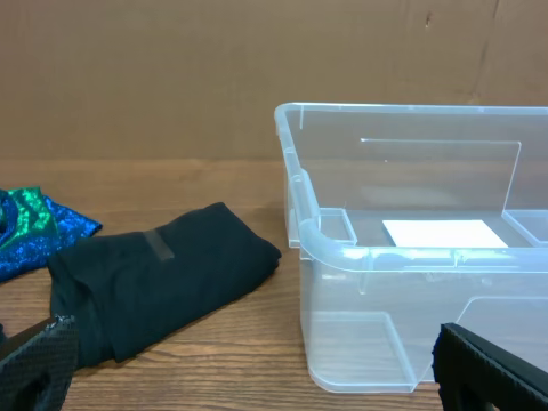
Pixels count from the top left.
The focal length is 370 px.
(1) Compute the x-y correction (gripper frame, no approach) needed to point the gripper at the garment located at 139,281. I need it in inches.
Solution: 3.7in left, 4.8in down
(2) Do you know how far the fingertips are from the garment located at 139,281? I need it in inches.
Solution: 9.3in
